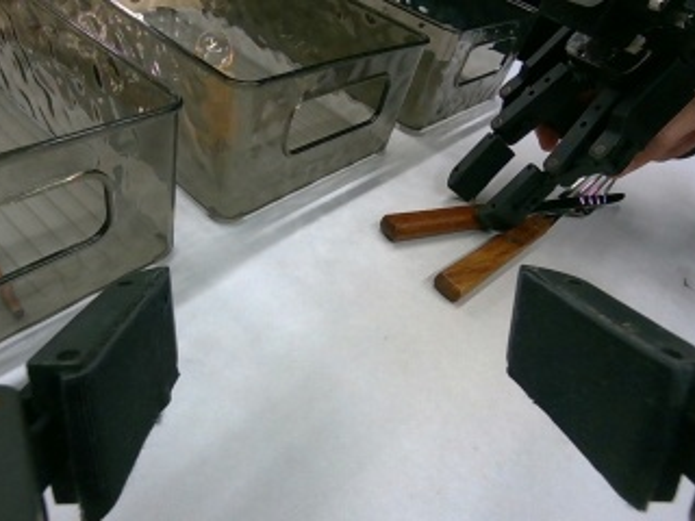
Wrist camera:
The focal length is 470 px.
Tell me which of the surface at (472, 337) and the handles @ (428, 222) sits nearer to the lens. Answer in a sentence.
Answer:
Comparing the surface at (472, 337) and the handles @ (428, 222), the smaller distance from the camera belongs to the surface at (472, 337).
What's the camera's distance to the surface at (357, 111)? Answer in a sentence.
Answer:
The camera's distance to the surface at (357, 111) comes out to 33.6 cm.
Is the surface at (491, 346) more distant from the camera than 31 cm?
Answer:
no
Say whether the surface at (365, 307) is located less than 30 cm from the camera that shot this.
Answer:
yes
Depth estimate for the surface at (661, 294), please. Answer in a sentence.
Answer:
The estimated depth of the surface at (661, 294) from the camera is 29.5 cm.
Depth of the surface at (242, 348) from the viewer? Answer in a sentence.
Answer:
The surface at (242, 348) sits 19.0 cm from the camera.
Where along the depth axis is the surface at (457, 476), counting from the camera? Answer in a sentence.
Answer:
The camera is separated from the surface at (457, 476) by 17.6 cm.
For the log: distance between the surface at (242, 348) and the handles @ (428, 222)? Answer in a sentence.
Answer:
Taking depth into account, the surface at (242, 348) and the handles @ (428, 222) are 12.9 cm apart.
